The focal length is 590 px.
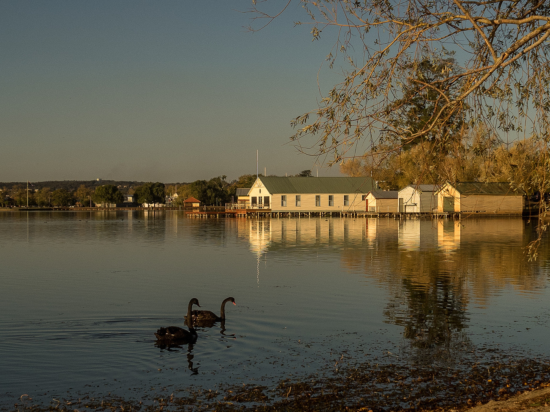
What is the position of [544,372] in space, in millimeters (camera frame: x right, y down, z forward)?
(4860, 3012, 10384)

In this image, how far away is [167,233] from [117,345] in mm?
46452

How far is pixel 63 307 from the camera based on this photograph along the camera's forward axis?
60.3 ft

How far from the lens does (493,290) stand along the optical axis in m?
20.1

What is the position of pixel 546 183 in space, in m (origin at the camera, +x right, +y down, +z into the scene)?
(4.16, -0.35, 8.80)

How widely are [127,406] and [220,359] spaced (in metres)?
3.17

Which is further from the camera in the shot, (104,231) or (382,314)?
(104,231)

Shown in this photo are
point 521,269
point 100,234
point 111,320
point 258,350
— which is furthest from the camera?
point 100,234

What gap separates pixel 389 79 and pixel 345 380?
206 inches

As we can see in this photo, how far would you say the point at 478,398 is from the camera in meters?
9.06

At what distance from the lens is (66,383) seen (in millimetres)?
10608

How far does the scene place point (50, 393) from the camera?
1006cm

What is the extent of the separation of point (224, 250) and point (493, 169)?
28.9 metres

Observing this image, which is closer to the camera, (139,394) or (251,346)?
(139,394)

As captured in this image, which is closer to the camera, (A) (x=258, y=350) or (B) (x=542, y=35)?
(B) (x=542, y=35)

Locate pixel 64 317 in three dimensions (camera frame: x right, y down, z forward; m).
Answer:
(-5.88, 3.13, 16.76)

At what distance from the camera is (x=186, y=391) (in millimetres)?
9964

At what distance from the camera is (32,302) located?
1941 centimetres

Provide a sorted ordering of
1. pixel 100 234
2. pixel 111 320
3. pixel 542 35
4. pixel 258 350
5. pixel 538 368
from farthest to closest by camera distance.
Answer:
pixel 100 234 > pixel 111 320 > pixel 258 350 > pixel 538 368 > pixel 542 35

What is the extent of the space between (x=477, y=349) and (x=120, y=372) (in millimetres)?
7287

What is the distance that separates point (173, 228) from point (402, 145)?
63170 mm

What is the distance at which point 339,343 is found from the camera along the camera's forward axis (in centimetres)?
1320

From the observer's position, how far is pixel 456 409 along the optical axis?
8.39 metres
